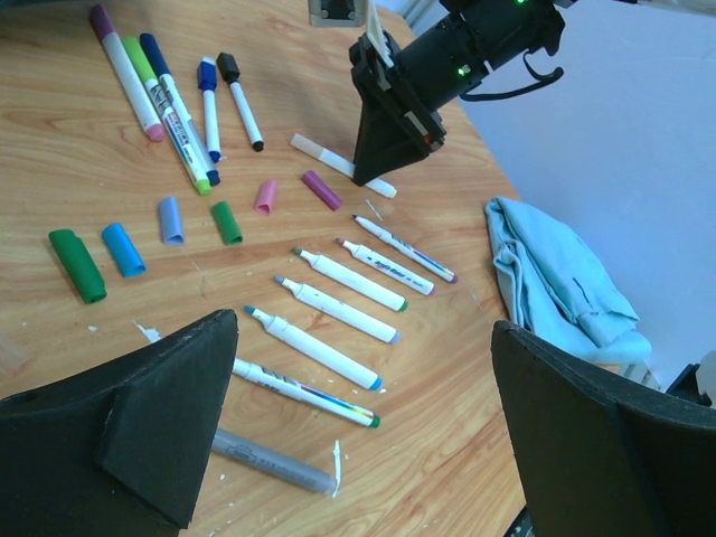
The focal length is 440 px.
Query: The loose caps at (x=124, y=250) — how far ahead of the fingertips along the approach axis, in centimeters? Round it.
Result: 8 centimeters
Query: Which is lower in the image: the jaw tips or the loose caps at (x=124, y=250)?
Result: The jaw tips
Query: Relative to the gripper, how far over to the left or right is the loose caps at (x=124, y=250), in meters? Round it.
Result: Left by 0.14 meters
